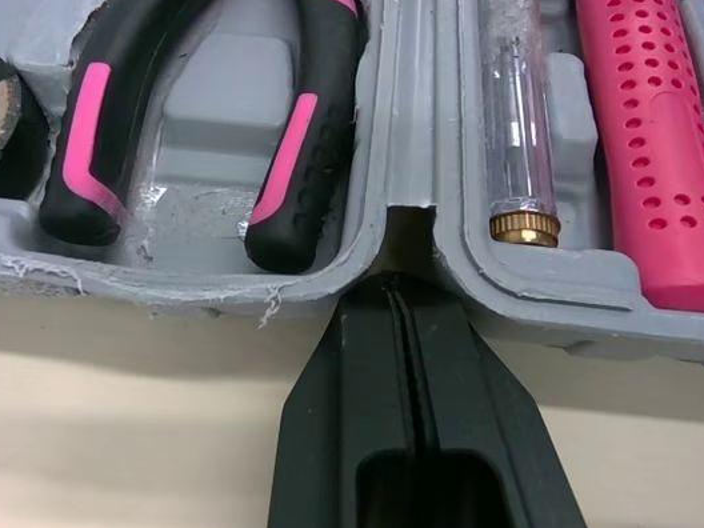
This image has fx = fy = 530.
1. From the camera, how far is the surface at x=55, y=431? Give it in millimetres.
90
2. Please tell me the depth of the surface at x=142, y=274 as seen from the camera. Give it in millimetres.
79
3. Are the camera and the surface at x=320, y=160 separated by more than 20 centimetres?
no
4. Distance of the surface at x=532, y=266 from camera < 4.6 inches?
yes
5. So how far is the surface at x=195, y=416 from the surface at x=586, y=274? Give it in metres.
0.070
